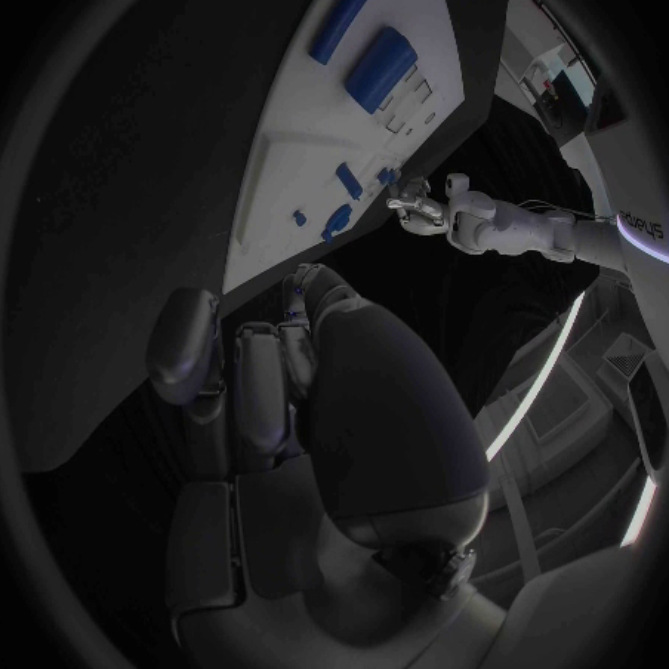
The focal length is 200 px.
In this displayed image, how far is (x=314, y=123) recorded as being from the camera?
0.135 meters

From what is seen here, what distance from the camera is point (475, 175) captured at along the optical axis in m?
0.829

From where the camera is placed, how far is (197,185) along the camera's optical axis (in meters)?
0.111

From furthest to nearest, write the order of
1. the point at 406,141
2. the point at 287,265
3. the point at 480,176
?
the point at 480,176 → the point at 287,265 → the point at 406,141

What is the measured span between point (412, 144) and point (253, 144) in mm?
319

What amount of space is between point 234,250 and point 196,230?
2.50 inches

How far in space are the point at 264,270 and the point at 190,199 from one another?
0.658 feet

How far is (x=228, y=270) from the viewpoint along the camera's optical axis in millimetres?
225

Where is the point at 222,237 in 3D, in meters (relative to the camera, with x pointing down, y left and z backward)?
(-0.081, 0.117, -0.181)

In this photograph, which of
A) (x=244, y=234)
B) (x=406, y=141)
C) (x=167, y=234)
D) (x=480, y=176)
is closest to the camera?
(x=167, y=234)

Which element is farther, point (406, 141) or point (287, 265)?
point (287, 265)

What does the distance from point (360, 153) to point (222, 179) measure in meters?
0.179

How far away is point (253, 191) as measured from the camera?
0.142 m

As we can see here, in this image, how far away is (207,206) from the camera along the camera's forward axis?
0.134 metres

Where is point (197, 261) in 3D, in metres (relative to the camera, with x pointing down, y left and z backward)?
(-0.060, 0.142, -0.173)

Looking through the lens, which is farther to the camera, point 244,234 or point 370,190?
point 370,190

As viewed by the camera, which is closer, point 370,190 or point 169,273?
point 169,273

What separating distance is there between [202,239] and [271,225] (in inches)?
3.11

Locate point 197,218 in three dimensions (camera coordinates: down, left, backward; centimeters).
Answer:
(-7.8, 11.6, -13.4)

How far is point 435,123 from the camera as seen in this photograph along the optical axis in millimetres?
258

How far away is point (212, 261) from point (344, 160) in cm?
17.9

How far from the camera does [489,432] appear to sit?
2.588 m

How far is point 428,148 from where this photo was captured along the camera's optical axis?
36.8cm
